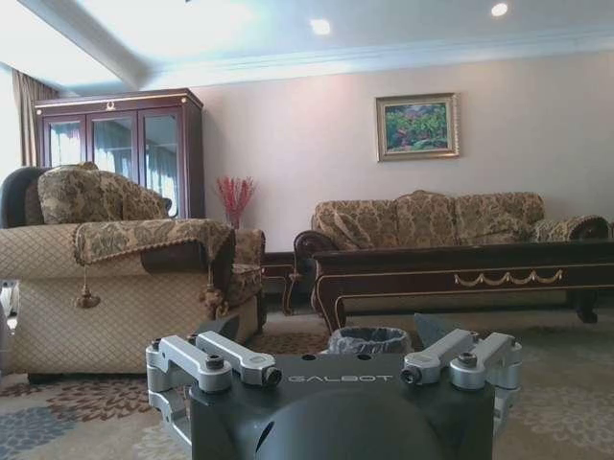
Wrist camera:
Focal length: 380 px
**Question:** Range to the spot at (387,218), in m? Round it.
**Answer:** 3.45 m

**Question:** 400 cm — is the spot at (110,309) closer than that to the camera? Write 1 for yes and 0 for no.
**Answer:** 1

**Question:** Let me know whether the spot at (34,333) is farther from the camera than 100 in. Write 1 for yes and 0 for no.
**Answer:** 0

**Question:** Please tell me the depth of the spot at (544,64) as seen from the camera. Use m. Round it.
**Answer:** 3.68 m

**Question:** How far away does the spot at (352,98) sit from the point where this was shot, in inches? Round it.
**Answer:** 151 in

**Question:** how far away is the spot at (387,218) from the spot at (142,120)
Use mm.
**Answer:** 2473 mm

